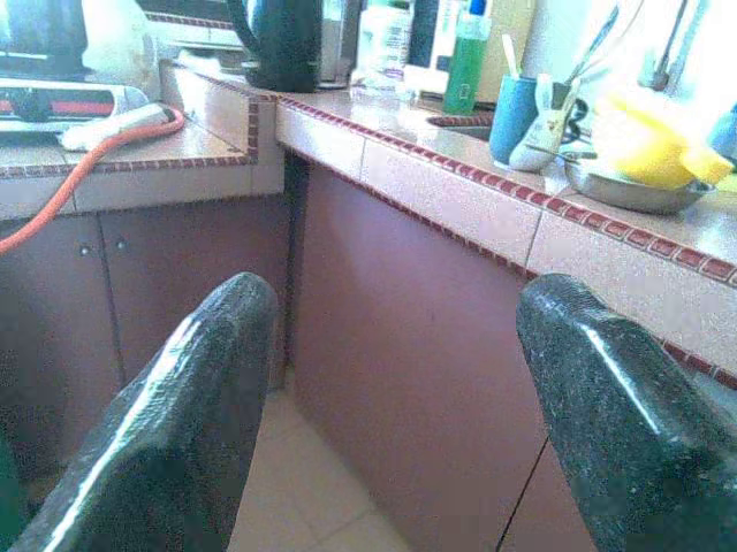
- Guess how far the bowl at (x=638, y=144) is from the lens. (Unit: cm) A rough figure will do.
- Close to 42 cm.
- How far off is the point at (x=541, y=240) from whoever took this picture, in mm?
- About 445 mm from the camera.
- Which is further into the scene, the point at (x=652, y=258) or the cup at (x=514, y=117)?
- I think the cup at (x=514, y=117).
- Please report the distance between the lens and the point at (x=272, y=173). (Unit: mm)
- It's roughly 876 mm from the lens.
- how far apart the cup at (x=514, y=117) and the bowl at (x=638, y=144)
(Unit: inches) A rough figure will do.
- Estimated: 5 in.
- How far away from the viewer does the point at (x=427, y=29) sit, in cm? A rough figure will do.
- I'd say 101 cm.
